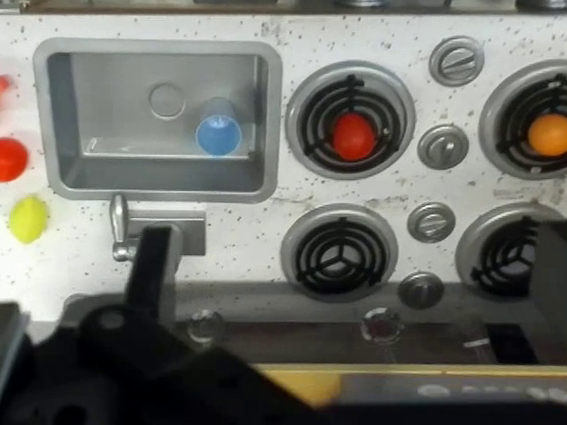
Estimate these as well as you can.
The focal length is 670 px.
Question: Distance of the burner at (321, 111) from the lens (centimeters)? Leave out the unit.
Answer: 67.6

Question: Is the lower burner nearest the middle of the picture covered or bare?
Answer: Bare, with nothing on it

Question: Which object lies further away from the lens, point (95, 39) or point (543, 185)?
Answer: point (543, 185)

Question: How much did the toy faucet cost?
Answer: The photo doesn't show what the faucet cost, so I can't tell.

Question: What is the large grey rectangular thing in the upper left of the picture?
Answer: It is a sink basin.

